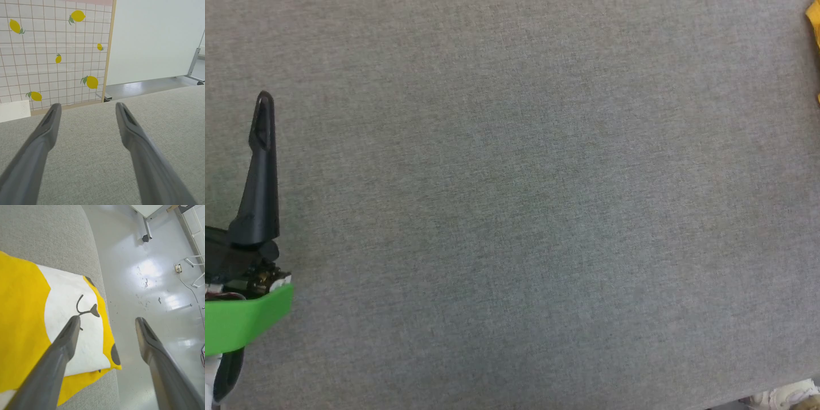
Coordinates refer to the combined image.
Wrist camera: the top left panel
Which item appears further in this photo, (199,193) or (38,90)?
(38,90)

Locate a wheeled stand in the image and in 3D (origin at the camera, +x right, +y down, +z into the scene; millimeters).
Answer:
(157, 39), at (450, -519, 1184)

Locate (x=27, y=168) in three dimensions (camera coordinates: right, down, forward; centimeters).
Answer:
(-3.4, 3.0, 5.9)

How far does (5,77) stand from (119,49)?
0.79 meters

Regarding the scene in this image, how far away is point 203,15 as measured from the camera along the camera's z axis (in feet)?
4.32

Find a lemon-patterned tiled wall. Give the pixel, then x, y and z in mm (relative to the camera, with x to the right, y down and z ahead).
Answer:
[1,51], at (-434, -222, 530)

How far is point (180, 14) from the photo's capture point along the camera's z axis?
1.18 m

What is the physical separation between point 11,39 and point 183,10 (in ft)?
4.33

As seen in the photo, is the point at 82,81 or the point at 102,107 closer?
the point at 102,107

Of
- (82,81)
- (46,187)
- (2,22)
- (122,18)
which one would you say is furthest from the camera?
(122,18)

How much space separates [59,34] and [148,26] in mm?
755

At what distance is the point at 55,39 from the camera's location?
62.4 centimetres

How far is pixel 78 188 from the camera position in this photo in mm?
149

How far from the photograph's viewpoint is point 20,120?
0.818 feet

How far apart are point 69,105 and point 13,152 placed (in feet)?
2.20

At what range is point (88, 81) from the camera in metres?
0.83

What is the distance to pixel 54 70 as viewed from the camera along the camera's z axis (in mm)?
695

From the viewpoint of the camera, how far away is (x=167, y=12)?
109.8 cm

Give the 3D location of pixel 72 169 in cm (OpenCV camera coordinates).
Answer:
(-3.6, 8.1, 16.7)
